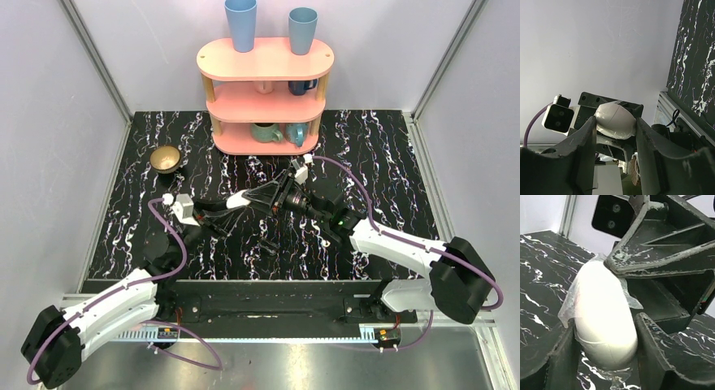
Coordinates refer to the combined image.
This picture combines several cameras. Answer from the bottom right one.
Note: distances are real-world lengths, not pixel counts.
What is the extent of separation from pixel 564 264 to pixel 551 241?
0.510 feet

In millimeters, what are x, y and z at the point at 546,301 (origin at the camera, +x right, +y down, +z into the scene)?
(-154, 20, 597)

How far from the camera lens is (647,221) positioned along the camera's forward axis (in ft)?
0.626

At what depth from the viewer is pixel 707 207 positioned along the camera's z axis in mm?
733

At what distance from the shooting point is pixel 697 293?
196 millimetres

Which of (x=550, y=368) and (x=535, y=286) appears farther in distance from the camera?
(x=535, y=286)

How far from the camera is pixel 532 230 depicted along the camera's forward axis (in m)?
0.903

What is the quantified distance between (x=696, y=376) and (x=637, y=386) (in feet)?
1.381

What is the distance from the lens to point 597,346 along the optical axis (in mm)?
111

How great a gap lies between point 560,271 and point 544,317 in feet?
0.682

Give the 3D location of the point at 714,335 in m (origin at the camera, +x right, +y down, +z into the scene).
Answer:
(0.232, 0.104, 0.675)

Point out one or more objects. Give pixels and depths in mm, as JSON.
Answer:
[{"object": "case", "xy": [602, 313], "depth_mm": 115}]

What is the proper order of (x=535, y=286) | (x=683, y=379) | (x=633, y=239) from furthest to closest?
(x=535, y=286), (x=633, y=239), (x=683, y=379)

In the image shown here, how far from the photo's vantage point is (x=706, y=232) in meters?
0.179

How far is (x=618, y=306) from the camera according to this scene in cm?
11.8

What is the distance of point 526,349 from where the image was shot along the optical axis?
0.094 metres

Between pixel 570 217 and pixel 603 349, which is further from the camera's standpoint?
pixel 570 217

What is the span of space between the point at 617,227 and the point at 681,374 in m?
0.228
